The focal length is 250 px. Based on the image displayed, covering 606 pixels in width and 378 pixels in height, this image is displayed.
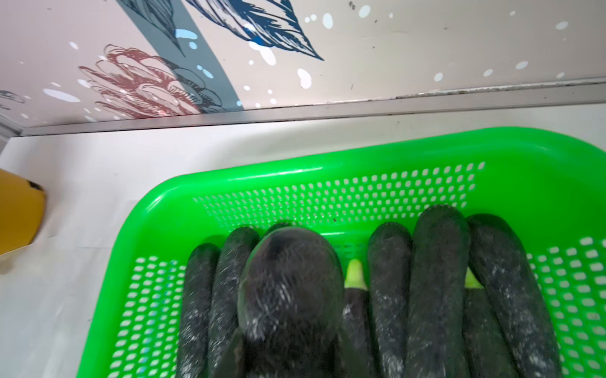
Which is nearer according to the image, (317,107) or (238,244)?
(238,244)

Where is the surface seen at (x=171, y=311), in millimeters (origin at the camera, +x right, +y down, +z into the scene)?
(-137, 119, 250)

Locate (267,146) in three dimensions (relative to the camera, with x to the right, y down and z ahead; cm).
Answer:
(-5.0, -5.5, 34.9)

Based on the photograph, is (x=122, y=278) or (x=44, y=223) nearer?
(x=122, y=278)

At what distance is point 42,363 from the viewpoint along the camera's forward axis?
0.305 metres

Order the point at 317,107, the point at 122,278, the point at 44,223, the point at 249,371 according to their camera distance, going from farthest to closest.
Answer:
the point at 44,223 > the point at 317,107 > the point at 122,278 > the point at 249,371

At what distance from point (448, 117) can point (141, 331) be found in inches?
15.11

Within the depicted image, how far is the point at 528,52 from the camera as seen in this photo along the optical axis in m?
0.277

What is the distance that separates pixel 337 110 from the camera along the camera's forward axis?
36.0 centimetres

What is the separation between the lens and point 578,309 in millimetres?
166

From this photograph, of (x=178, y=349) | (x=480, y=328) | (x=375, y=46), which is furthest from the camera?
(x=375, y=46)

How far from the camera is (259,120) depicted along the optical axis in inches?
15.29

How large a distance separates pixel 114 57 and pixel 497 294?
0.526m

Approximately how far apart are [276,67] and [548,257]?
32.6 cm

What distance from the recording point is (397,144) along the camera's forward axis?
7.56 inches

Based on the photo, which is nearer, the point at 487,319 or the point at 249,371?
the point at 249,371

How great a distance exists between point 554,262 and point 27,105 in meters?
0.846

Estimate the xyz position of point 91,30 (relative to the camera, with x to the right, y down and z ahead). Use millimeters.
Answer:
(-285, -199, 331)

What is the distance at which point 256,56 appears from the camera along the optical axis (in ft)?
1.084

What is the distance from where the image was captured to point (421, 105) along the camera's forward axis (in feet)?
1.085

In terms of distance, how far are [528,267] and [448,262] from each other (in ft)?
0.191

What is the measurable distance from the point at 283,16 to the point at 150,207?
23.5cm

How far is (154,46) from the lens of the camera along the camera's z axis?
1.113 ft
